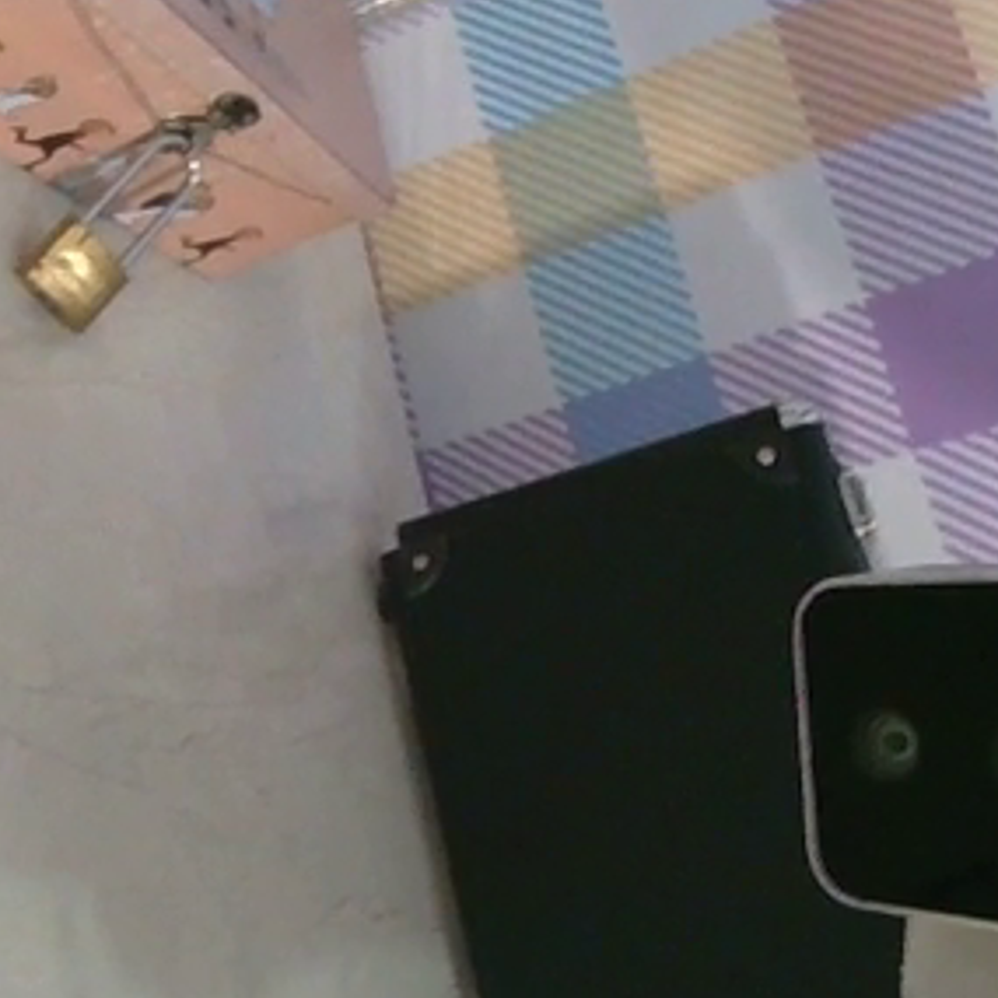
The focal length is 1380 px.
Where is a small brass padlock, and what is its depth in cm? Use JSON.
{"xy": [78, 271], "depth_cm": 44.7}
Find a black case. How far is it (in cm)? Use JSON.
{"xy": [593, 621], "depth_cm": 59.5}
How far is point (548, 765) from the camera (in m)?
0.598
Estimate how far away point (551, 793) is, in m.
0.597
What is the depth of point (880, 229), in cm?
74.8
